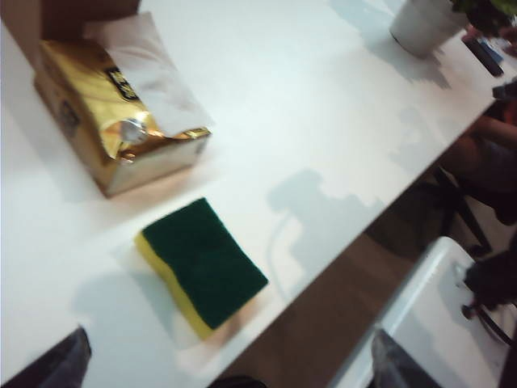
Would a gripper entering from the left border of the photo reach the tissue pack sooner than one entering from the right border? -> yes
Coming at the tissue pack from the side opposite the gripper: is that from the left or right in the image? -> left
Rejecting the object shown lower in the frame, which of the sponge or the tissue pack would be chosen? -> the tissue pack
